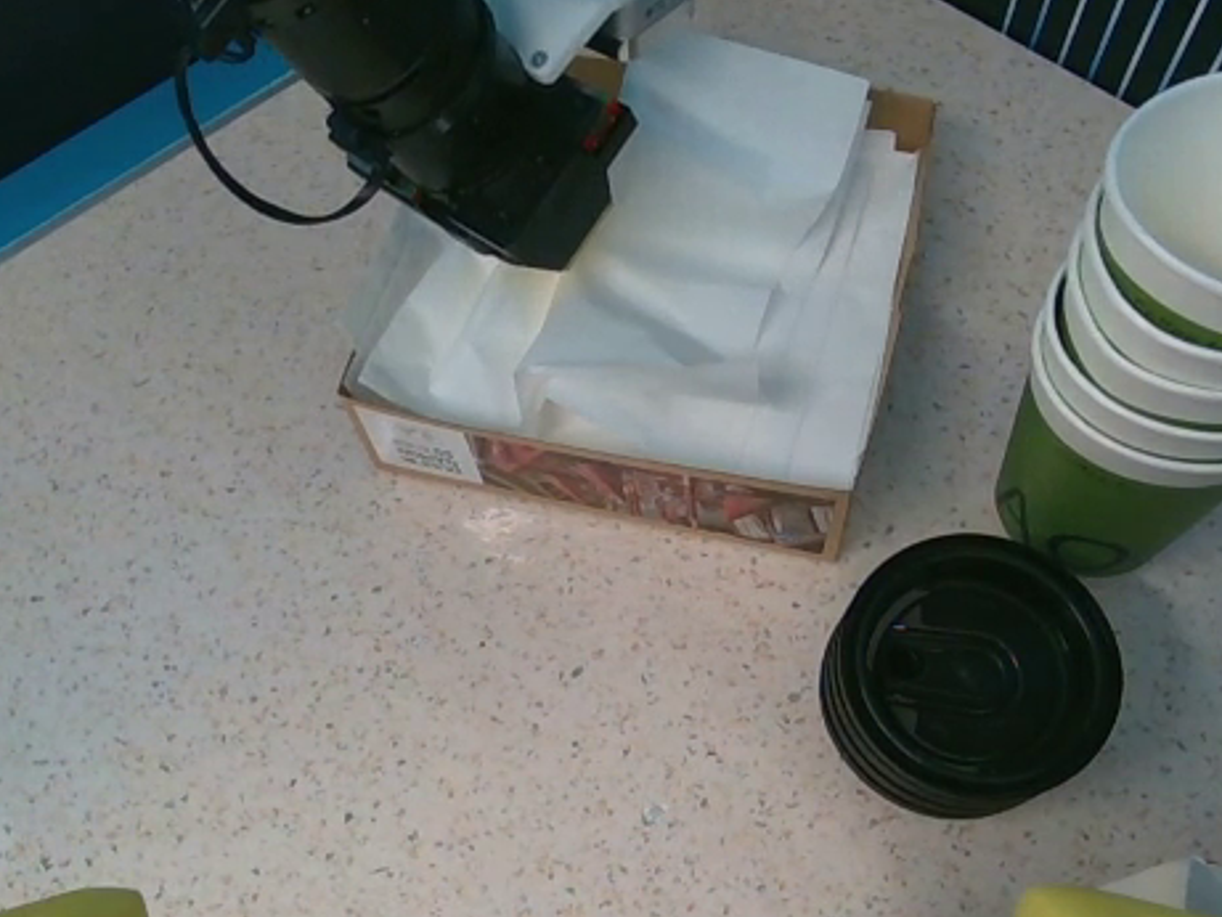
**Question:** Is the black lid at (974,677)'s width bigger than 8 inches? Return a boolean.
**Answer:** false

